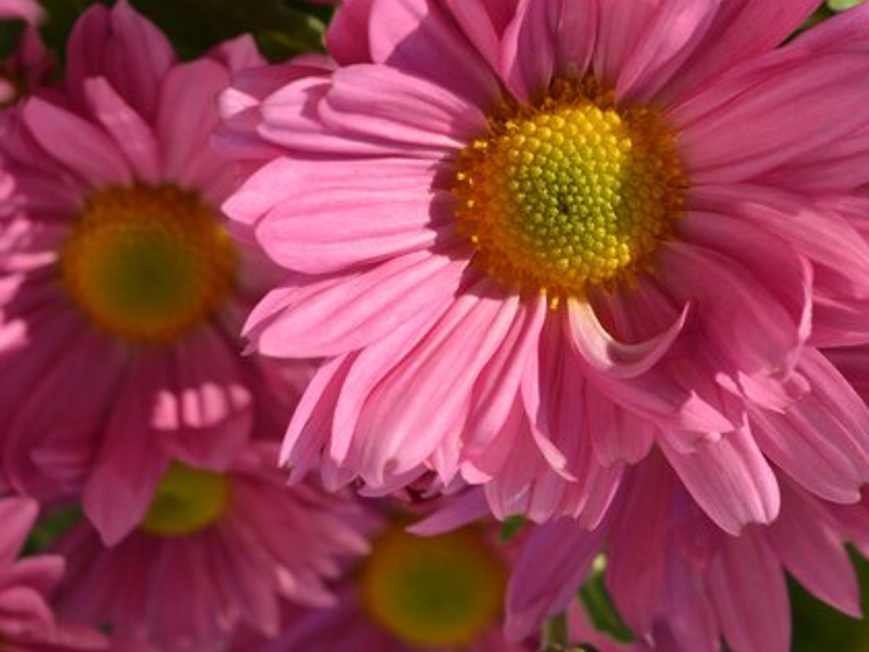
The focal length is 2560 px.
Depth reading at the flower disc florets at pixel (570,191)?

210 millimeters.

Estimate the camera's range to the surface at (737,506).

199 millimeters.

i need the depth for the surface at (590,481)

200 millimeters.

Depth estimate for the surface at (596,79), please.

210 millimeters.

distance camera the surface at (745,216)

205 millimeters.

